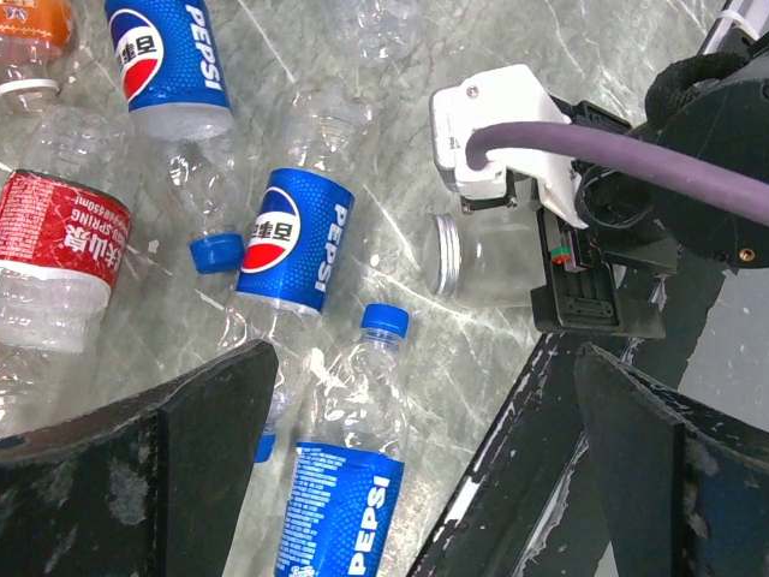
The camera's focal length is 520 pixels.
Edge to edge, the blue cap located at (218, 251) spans 2.9 centimetres.
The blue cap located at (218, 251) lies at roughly 30.7 centimetres from the camera.
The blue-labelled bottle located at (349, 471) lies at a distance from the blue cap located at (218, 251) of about 15.0 centimetres.
